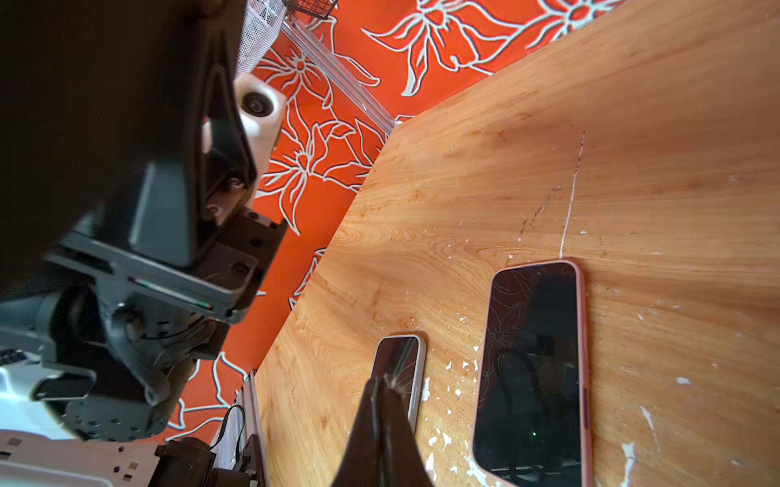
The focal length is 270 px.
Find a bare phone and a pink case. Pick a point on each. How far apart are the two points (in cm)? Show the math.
Bare phone: at (532, 423), depth: about 18.1 cm
Pink case: at (586, 449), depth: about 15.6 cm
Gap across the image: about 1.7 cm
Depth gap = 18.1 - 15.6 = 2.5 cm
Distance = sqrt(gap across the image^2 + depth gap^2) = sqrt(1.7^2 + 2.5^2) = 3.0 cm
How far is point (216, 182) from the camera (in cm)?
12.9
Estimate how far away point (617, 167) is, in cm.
23.5
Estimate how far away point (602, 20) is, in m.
0.34
